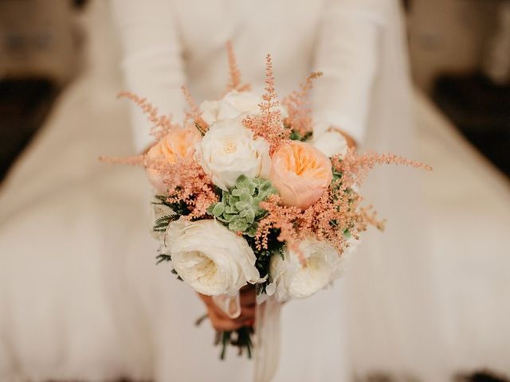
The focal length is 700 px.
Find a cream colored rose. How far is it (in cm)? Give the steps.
Position in the image: (210, 257)
Endpoints: (166, 231), (255, 282)
Size in pixels = sqrt((255 - 166)**2 + (282 - 231)**2) = 103 px
True size ~ 10.0 cm
Depth = focal length * true size / size in pixels = 700 * 10.0 / 103 = 68.0 cm
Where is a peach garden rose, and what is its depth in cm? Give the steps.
Position in the image: (300, 173)
Endpoints: (292, 141), (309, 206)
Size in pixels = sqrt((309 - 292)**2 + (206 - 141)**2) = 67 px
True size ~ 6.5 cm
Depth = focal length * true size / size in pixels = 700 * 6.5 / 67 = 67.9 cm
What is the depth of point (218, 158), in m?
0.655
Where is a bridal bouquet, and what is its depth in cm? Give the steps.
Position in the image: (253, 196)
Endpoints: (129, 93), (323, 286)
Size in pixels = sqrt((323 - 129)**2 + (286 - 93)**2) = 274 px
True size ~ 27.2 cm
Depth = focal length * true size / size in pixels = 700 * 27.2 / 274 = 69.5 cm
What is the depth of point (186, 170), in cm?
69.1
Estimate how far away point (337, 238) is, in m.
0.695
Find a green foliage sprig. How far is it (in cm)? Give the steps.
Position in the image: (243, 204)
Endpoints: (225, 224), (266, 180)
Size in pixels = sqrt((266 - 225)**2 + (224 - 180)**2) = 60 px
True size ~ 5.9 cm
Depth = focal length * true size / size in pixels = 700 * 5.9 / 60 = 68.8 cm
